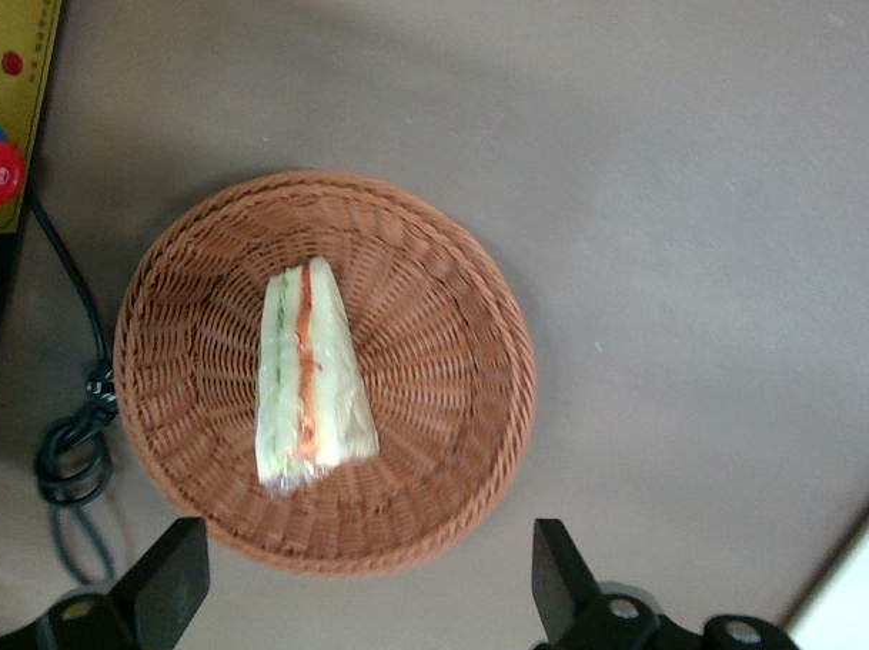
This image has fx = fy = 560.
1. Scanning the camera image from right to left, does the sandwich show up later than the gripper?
yes
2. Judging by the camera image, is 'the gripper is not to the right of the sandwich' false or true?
false
